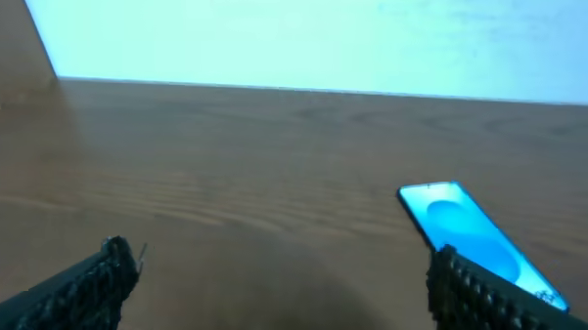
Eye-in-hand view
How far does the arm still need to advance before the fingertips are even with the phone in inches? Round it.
7 inches

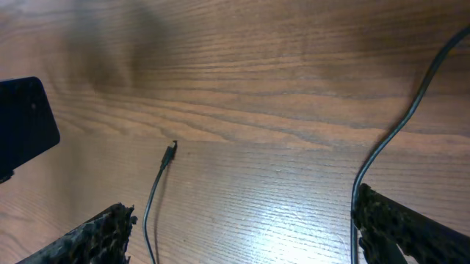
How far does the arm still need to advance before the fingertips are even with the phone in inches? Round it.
5 inches

